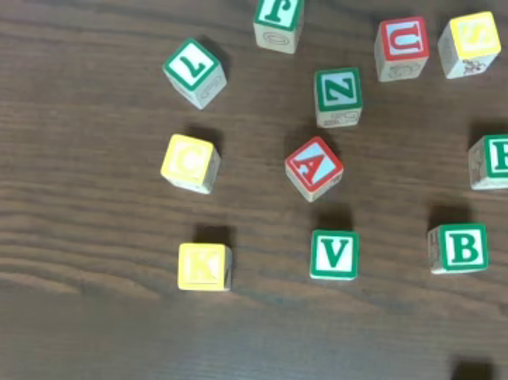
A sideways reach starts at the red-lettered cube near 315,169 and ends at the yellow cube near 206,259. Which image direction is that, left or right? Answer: Left.
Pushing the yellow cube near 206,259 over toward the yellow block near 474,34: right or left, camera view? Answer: Right.
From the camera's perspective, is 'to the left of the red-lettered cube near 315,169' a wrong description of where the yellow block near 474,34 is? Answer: Yes.
